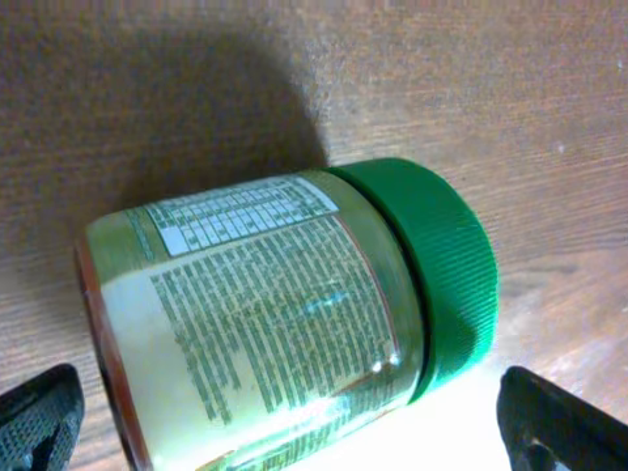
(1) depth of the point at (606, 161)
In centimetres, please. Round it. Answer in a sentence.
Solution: The point at (606, 161) sits 24 centimetres from the camera.
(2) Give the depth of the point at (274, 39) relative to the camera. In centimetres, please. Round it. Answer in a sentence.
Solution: The distance from the camera to the point at (274, 39) is 12 centimetres.
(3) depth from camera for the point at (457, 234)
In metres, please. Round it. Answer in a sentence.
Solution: The range from the camera to the point at (457, 234) is 0.10 metres.
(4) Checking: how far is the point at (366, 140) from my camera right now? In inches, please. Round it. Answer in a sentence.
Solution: The point at (366, 140) appears at a camera distance of 6 inches.
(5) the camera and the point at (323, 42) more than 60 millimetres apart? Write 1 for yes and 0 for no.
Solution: 1
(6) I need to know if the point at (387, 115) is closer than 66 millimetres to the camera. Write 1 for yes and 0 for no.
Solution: 0
